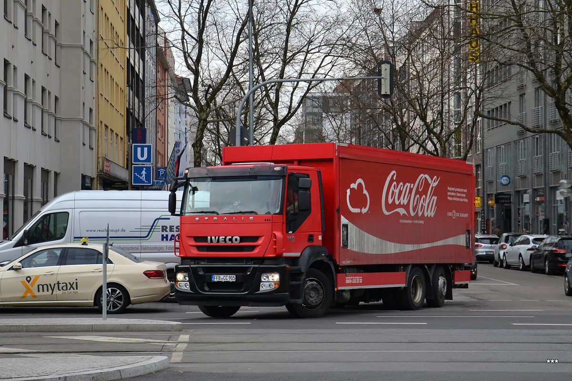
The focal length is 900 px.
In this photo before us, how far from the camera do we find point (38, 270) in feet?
56.6

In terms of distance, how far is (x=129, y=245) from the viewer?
20.9 meters

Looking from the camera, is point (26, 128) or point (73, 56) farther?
point (73, 56)

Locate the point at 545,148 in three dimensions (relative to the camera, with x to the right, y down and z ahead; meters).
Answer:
(15.12, -2.47, 52.41)

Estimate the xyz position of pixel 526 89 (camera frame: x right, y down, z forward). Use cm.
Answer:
(1489, -624, 5581)

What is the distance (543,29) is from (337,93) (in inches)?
743

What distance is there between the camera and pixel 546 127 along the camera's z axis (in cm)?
5125

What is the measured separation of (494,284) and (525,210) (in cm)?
3053

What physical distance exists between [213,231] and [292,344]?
4.07 metres

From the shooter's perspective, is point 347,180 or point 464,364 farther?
point 347,180

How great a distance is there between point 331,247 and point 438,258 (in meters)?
3.90

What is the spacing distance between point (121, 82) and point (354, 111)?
1575 centimetres

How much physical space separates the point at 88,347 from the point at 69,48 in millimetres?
30293

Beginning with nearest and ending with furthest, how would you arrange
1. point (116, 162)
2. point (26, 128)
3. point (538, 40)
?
point (538, 40) → point (26, 128) → point (116, 162)

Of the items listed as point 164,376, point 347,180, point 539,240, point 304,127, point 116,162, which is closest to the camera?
point 164,376

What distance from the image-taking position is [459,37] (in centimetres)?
2742

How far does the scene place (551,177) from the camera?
51.7 m

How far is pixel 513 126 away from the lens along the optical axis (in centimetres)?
5906

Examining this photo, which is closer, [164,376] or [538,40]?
[164,376]

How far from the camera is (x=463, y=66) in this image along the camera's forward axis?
133 ft

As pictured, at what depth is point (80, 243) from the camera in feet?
58.3

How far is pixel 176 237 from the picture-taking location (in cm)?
1862

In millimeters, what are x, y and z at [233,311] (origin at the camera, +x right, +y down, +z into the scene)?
(-983, 2279, 16938)
